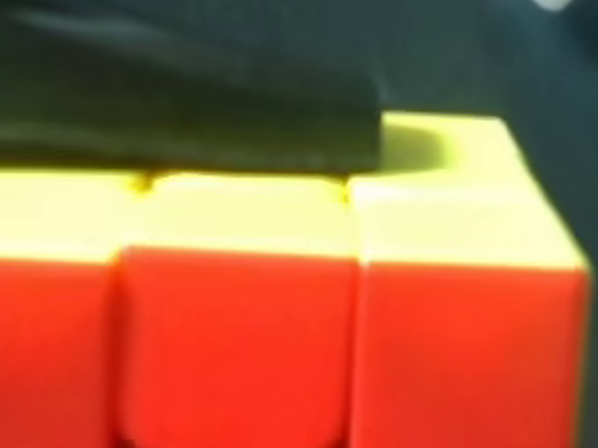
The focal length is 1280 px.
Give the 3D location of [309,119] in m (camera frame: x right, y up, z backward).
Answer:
(0.001, 0.010, -0.119)

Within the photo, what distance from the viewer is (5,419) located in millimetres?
103

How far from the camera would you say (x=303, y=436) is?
0.337 feet

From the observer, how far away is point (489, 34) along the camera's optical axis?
1.320ft

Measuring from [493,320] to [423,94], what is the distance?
0.321 metres

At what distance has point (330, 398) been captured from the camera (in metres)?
0.102

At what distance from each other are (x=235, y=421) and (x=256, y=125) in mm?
29

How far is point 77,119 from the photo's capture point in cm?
12.0

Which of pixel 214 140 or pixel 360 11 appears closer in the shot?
pixel 214 140

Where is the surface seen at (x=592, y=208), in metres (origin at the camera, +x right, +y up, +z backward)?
(0.088, 0.005, -0.383)

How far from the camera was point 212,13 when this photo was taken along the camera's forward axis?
46.9 cm

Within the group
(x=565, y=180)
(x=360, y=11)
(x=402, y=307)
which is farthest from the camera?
(x=360, y=11)

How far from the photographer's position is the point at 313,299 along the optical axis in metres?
0.099

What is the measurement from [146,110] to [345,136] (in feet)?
0.061

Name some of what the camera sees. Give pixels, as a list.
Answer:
- cube [225, 368]

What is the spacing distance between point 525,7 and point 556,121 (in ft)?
0.125

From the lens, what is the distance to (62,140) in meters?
0.121
